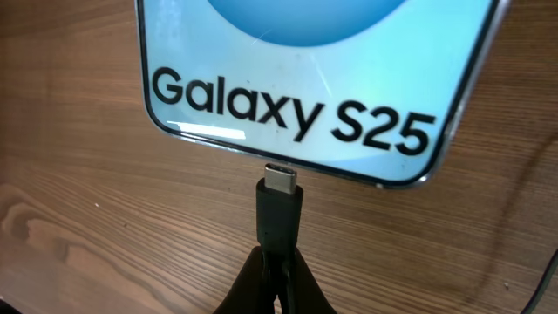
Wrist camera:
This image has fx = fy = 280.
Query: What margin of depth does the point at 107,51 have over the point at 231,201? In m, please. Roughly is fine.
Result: 0.08
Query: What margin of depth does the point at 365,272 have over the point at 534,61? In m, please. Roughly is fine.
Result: 0.06
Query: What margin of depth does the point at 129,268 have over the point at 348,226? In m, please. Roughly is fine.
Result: 0.13
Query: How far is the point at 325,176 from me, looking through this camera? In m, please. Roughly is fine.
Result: 0.28
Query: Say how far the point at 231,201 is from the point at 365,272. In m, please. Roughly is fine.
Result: 0.16
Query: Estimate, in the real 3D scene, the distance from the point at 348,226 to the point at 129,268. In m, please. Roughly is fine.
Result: 0.32
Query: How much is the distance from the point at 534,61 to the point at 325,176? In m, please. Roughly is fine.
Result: 0.18
